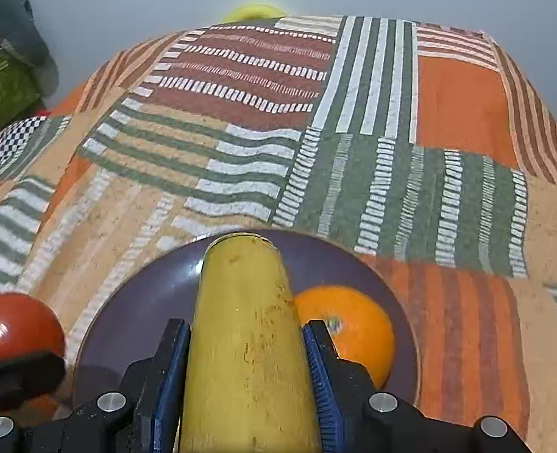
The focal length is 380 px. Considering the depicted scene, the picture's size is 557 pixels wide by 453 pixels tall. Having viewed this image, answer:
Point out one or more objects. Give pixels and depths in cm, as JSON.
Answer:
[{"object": "orange", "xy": [350, 329], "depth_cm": 16.1}]

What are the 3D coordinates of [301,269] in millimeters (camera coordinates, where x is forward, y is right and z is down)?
(229, 14, 26)

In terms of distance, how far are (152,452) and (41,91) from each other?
1753 mm

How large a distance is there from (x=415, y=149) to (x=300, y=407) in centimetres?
29.6

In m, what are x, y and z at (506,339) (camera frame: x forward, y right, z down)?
(0.193, 0.141, 0.067)

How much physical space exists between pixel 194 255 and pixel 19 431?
0.631 feet

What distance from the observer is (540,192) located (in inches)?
11.45

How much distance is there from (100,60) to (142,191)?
1242 millimetres

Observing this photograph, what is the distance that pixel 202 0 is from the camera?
104.9 centimetres

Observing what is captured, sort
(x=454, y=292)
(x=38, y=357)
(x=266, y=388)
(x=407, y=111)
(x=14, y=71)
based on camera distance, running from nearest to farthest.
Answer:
1. (x=266, y=388)
2. (x=38, y=357)
3. (x=454, y=292)
4. (x=407, y=111)
5. (x=14, y=71)

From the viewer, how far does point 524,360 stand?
0.179 m

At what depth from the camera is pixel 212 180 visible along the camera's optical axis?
12.76 inches

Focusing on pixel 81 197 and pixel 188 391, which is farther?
pixel 81 197

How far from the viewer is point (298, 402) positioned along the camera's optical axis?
0.267 ft

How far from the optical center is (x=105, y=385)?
0.185m

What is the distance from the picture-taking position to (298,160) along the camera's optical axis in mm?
332

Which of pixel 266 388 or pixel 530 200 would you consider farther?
pixel 530 200

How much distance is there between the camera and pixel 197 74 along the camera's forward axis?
1.281ft
